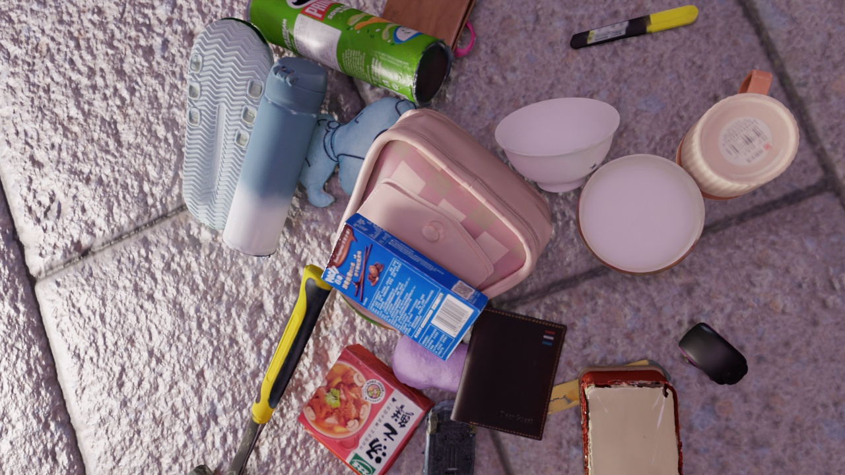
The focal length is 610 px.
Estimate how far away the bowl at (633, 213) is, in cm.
58.9
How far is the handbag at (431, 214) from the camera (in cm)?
62.9
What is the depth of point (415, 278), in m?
0.594
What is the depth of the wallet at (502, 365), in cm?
62.3
